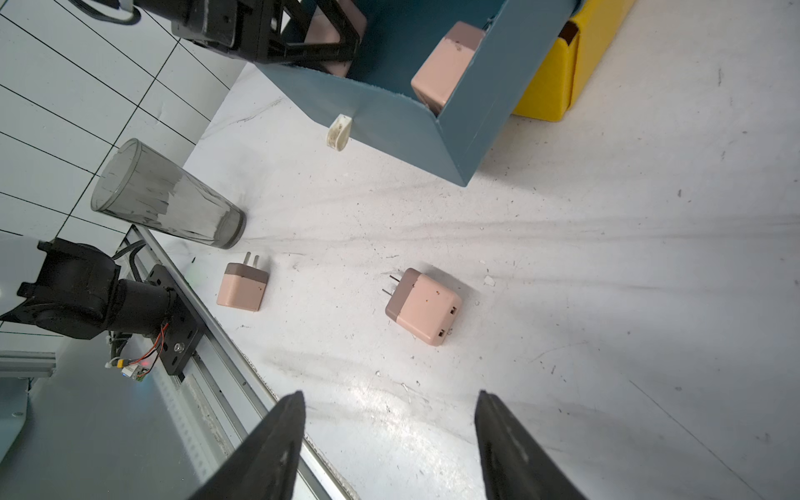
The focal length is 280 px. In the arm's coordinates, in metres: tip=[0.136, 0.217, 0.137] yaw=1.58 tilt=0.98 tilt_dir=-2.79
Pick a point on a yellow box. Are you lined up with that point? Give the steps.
Yellow box: at (550, 78)
Going straight down, the gripper lands at: (471, 401)
Offset right in the image: about 0.090 m
Offset up in the image: about 0.195 m
Image right, in the arm's axes = (cos(yaw), sin(yaw)) = (cos(1.58), sin(1.58)) = (-0.009, 1.000)
Image up, in the arm's axes = (-sin(yaw), cos(yaw)) = (-1.000, -0.009)
Move = offset right * image right + offset up * image up = 0.090 * (-0.009, 1.000) + 0.195 * (-1.000, -0.009) = (-0.196, 0.088) m
New position = tip + move = (0.136, 0.217) + (-0.196, 0.088) = (-0.060, 0.305) m
Distance to move = sqrt((-0.196)^2 + 0.088^2) = 0.215 m
Lined up (within 0.02 m)? 0.215 >= 0.02, so no
